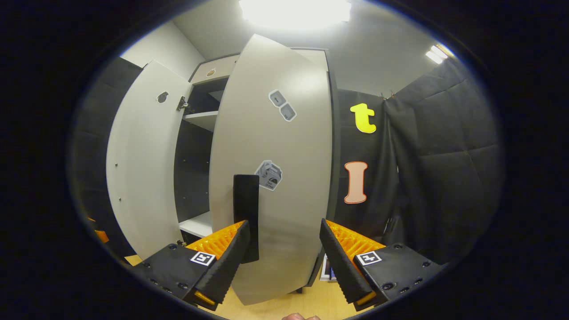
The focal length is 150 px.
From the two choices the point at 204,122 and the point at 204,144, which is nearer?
the point at 204,122

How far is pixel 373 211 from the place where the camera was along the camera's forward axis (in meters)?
0.743

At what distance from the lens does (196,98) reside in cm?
41.5

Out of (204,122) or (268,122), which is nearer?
(268,122)

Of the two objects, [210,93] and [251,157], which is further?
[210,93]

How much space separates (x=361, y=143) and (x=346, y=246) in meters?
0.906

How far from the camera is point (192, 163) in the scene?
1.585 feet

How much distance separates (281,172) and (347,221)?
73.3 cm

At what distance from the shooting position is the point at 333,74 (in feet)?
1.058

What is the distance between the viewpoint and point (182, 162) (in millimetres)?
423

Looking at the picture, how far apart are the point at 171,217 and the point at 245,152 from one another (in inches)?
15.82

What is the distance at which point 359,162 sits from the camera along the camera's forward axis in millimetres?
805

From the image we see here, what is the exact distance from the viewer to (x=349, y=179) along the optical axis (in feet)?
2.581

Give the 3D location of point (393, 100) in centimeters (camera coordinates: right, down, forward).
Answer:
(85.5, -56.3, 75.8)

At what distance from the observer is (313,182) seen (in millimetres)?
283

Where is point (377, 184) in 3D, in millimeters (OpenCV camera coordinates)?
(608, 161, 777)

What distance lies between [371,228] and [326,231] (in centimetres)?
90.7
